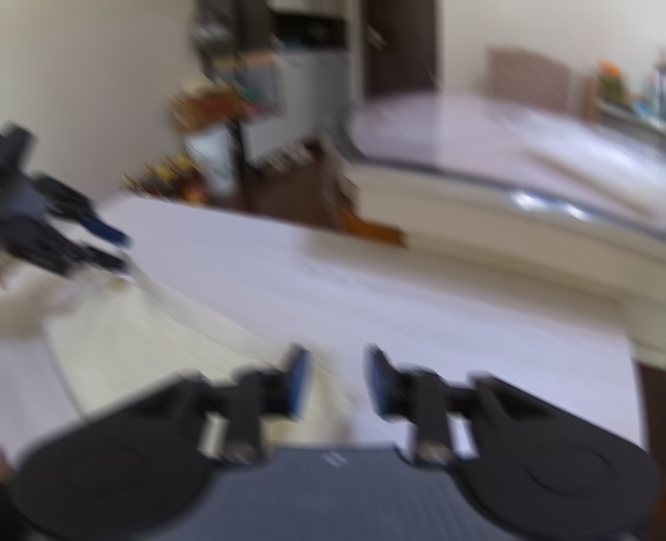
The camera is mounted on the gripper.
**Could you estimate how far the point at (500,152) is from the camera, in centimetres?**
31.3

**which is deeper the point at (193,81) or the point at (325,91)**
point at (325,91)

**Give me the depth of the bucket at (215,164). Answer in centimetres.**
196.8

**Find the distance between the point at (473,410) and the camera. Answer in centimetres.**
8.1

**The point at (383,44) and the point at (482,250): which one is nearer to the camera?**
point at (482,250)

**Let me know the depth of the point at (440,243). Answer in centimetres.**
32.0

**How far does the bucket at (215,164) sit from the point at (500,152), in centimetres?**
198.2

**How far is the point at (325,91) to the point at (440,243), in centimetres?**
280.4

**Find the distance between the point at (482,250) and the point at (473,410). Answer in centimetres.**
25.1

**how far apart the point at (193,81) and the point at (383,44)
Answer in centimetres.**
198.4

